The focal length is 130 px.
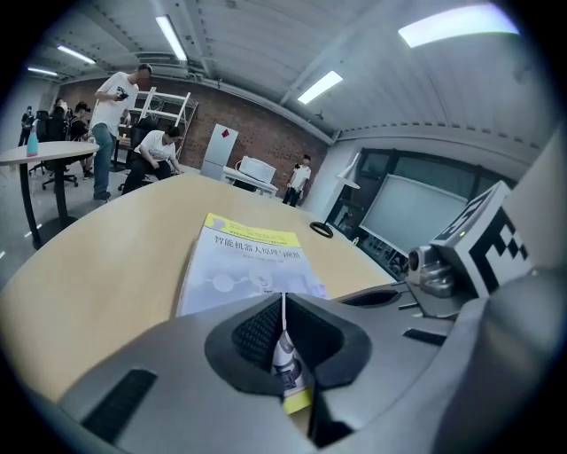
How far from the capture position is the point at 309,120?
2876 mm

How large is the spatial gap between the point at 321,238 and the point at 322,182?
135.02 inches

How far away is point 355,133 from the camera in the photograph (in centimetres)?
263.9

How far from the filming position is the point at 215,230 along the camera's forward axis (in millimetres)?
191

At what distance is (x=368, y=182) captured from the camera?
8.606 ft

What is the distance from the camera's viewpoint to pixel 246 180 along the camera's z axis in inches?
67.17

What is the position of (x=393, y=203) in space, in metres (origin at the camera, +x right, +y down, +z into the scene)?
(2.047, -0.442, 2.030)

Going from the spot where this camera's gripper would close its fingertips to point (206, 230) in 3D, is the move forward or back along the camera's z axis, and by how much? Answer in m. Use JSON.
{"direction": "forward", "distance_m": 0.070}

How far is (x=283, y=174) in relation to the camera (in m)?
3.712

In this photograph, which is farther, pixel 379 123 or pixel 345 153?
pixel 345 153

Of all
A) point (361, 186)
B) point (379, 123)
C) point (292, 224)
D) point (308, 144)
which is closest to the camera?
point (292, 224)

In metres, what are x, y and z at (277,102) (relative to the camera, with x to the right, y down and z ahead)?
(-0.114, -3.137, 2.635)

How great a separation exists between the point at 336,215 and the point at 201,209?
345.0 centimetres

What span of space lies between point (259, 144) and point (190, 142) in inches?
71.24

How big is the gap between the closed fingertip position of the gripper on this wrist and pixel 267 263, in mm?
80

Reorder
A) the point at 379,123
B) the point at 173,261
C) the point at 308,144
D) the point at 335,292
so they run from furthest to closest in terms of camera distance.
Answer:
1. the point at 308,144
2. the point at 379,123
3. the point at 335,292
4. the point at 173,261

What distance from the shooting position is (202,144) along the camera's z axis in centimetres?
280.0

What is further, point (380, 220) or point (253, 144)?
point (253, 144)

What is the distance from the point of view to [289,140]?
3305 mm

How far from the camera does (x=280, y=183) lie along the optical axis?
12.517ft

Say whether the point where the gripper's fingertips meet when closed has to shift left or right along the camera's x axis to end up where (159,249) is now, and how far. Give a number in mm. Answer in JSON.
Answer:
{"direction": "left", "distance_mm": 213}

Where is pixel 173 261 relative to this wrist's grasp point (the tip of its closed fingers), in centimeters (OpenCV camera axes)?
(-18.0, 0.0, 6.4)

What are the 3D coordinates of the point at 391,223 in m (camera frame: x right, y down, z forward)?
(1.956, -0.082, 2.026)

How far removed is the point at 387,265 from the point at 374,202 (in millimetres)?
1255

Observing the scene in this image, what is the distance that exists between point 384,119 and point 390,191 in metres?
1.388

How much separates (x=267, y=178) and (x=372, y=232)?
2.180 metres

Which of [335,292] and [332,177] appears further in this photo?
[332,177]
